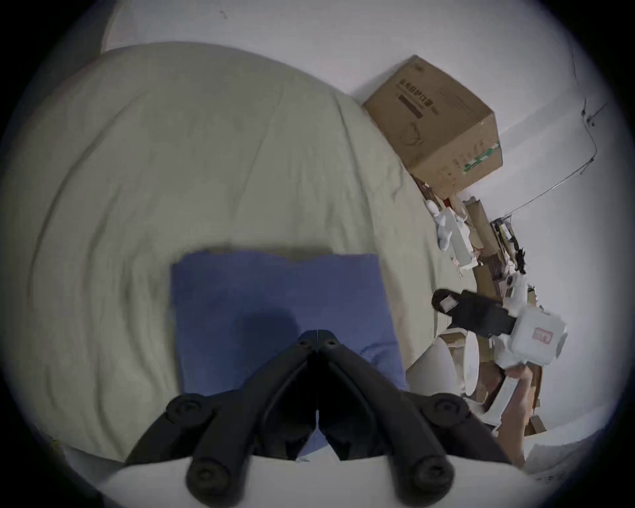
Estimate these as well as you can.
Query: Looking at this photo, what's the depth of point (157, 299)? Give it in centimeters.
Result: about 11.2 centimeters
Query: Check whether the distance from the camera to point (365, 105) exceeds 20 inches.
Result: yes
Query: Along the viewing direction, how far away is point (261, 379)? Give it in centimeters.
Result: about 6.2 centimeters
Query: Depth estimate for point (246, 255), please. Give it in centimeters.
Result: about 15.4 centimeters
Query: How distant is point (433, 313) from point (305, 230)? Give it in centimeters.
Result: about 34.1 centimeters
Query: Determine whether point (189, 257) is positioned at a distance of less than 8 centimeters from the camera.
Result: no
